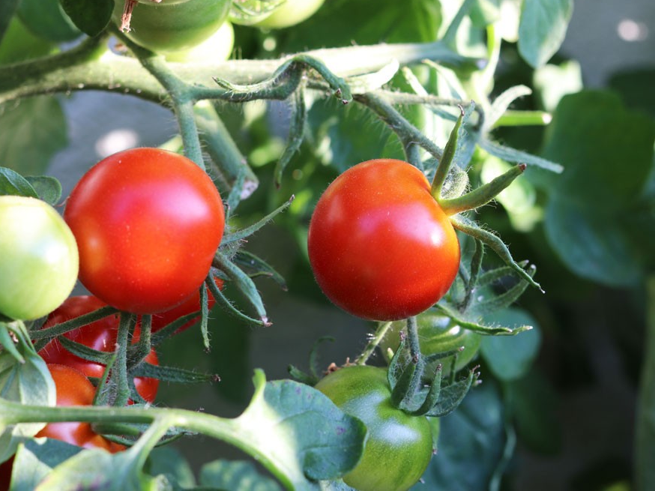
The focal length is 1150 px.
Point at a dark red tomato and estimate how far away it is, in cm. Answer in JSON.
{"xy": [145, 229], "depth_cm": 25.3}
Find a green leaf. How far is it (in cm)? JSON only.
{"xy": [300, 432], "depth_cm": 24.7}
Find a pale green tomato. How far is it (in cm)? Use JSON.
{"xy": [16, 255], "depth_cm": 23.0}
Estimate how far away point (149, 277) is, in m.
0.26
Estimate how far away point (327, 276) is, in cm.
27.6
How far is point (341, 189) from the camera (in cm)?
27.8
